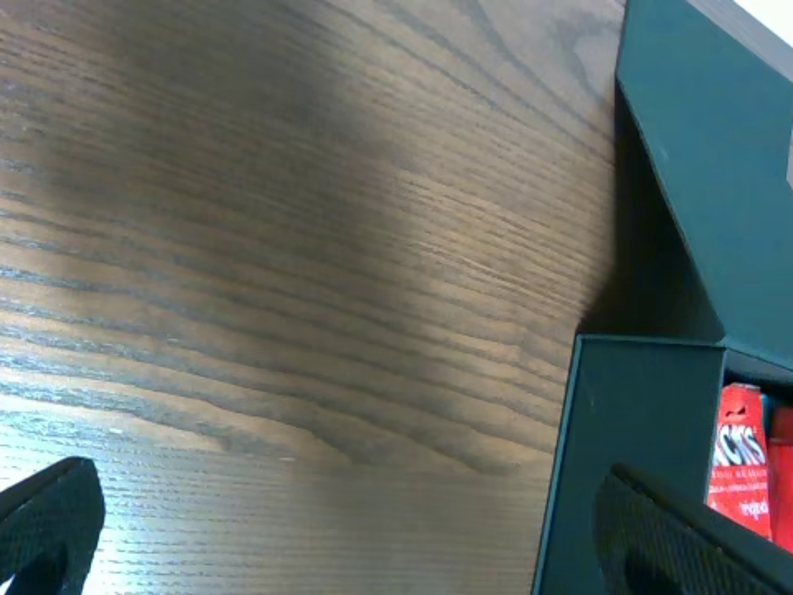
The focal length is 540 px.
gripper tip distance to the red packet seen at (737, 498) (cm): 30.2
the teal box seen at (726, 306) horizontal offset from tool tip (cm; use signs: + is right): +18.0
